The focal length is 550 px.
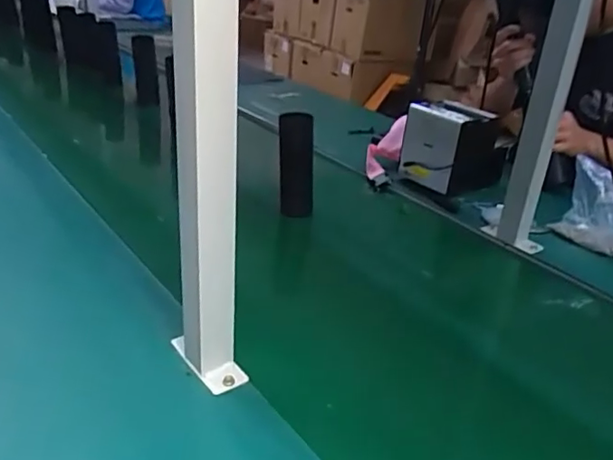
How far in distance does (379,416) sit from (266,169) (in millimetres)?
763

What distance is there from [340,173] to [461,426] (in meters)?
0.55

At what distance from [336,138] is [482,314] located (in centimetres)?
58.7

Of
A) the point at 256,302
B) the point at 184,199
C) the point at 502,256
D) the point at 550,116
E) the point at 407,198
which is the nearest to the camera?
the point at 184,199

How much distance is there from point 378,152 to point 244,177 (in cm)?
56.6

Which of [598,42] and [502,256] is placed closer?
[502,256]

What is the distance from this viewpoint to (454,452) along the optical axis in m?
1.05

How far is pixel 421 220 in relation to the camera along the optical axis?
3.351 ft

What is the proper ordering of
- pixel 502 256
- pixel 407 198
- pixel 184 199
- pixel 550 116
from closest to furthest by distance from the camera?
pixel 184 199
pixel 550 116
pixel 502 256
pixel 407 198

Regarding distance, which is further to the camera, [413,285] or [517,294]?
[413,285]

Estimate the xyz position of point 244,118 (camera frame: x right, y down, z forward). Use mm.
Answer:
(-162, -290, 1449)

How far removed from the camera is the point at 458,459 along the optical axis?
1.03 m

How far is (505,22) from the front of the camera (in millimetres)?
1100

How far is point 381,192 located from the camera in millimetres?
1087

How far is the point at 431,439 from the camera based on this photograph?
1.07 m

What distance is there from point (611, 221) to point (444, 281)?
0.31 meters

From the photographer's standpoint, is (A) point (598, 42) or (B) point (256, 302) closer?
(A) point (598, 42)

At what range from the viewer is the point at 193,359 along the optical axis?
22.89 inches

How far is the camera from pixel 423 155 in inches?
41.45

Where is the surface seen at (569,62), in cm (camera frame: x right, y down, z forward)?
(37.2, -23.7, 76.6)

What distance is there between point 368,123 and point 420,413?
720mm

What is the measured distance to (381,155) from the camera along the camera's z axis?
3.842 feet

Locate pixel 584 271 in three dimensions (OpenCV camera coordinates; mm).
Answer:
(437, 65, 847)
